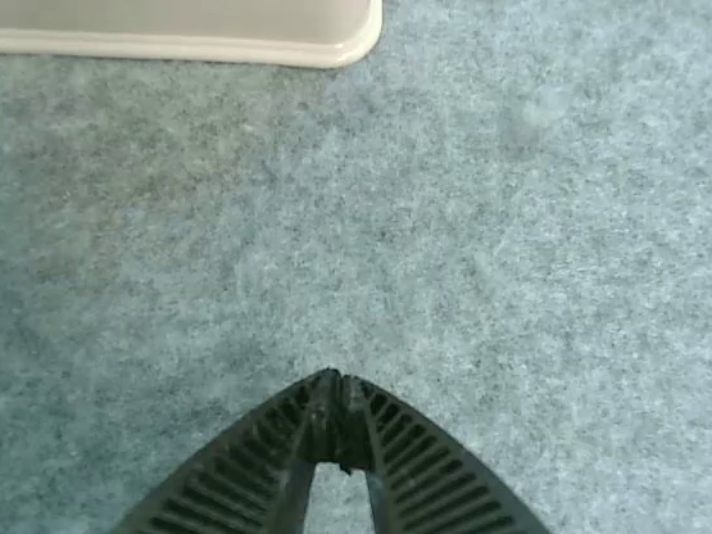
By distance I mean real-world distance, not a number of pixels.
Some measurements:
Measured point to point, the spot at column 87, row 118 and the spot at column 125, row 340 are 0.070 metres apart.
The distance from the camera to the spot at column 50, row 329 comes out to 0.155 metres.
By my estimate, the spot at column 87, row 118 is 0.177 metres from the camera.
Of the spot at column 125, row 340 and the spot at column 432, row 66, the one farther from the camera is the spot at column 432, row 66.
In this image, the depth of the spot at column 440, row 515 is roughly 0.084 metres.
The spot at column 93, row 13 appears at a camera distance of 0.171 metres.
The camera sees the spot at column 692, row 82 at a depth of 0.188 metres.
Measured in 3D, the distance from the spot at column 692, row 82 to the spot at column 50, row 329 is 0.208 metres.
